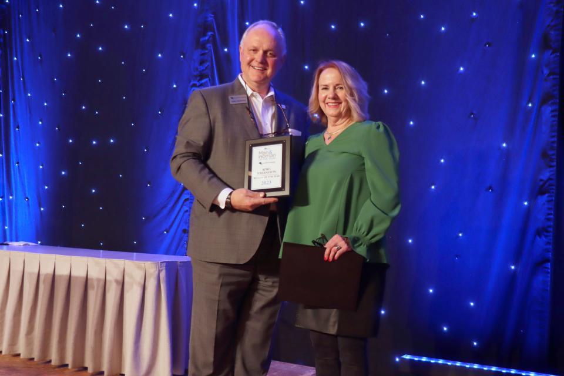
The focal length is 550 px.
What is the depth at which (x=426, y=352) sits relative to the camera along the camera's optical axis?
2.84m

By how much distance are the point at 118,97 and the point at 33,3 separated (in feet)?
4.10

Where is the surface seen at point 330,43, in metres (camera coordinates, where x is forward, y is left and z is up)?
(3.10, -0.27, 0.82)

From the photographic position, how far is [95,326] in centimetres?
281

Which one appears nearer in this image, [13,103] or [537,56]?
[537,56]

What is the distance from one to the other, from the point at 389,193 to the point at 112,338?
173 cm

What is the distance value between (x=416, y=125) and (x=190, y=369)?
1669 millimetres

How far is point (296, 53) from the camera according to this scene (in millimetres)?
3186

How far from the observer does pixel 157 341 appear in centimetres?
268

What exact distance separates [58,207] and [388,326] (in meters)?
2.72

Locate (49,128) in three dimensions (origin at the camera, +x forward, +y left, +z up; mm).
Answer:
(4309, 1825, 463)

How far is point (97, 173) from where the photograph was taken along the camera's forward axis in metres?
4.05

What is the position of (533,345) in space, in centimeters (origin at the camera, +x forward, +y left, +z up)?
(258, -118, -74)

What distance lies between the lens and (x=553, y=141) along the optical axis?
2549mm

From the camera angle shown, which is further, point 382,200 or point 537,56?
point 537,56

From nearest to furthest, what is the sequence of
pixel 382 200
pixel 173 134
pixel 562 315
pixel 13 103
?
pixel 382 200 → pixel 562 315 → pixel 173 134 → pixel 13 103

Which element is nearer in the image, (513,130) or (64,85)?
(513,130)

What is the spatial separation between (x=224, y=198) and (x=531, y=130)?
1570mm

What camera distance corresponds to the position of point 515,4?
265 centimetres

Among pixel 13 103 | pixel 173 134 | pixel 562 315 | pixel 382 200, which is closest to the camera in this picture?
pixel 382 200

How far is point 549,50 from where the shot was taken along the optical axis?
101 inches

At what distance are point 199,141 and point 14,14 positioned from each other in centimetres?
332

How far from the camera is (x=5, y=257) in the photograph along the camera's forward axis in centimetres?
313
